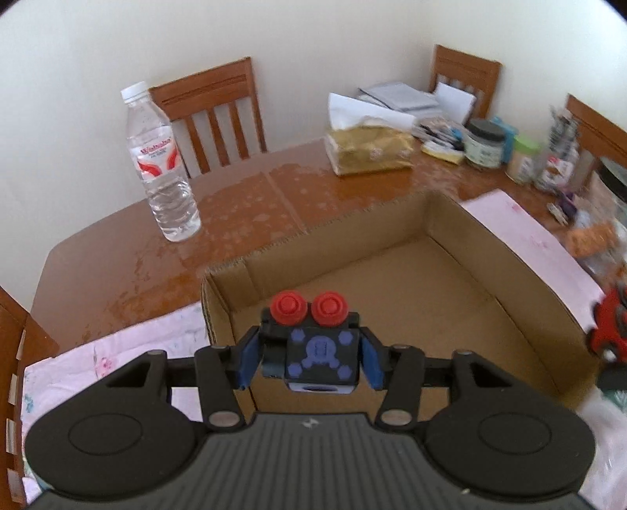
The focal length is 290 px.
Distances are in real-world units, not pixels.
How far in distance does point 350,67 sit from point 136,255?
1.169 meters

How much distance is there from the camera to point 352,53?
101.4 centimetres

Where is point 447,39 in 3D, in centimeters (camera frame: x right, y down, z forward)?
(65.3, -106.5, 96.6)

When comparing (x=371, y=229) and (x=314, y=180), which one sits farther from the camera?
(x=314, y=180)

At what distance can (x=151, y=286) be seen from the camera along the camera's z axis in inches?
12.89

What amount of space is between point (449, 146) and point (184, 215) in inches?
18.50

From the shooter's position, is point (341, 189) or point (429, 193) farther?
point (341, 189)

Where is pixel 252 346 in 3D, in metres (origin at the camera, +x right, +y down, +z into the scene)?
(-0.025, 0.036, 0.122)

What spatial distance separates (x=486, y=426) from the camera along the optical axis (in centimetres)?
5.0

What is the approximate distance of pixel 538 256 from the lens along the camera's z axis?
29.3 cm

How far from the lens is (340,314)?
0.137 meters

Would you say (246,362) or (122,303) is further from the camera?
(122,303)

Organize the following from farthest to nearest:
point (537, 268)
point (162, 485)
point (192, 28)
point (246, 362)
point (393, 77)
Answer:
point (393, 77) → point (192, 28) → point (537, 268) → point (246, 362) → point (162, 485)

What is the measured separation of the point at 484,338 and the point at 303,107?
1161 mm

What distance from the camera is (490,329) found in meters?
0.228

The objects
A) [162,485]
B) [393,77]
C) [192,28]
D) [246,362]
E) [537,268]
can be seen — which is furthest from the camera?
[393,77]

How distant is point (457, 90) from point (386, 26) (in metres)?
0.431

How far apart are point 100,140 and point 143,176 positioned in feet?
2.823

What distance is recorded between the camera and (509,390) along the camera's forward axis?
0.061 meters

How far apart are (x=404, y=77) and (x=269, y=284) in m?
1.397

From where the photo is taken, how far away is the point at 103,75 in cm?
66.8

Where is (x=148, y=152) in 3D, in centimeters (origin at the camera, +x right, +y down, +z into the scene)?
(-18.6, -12.8, 28.1)

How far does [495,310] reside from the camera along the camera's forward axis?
0.238m
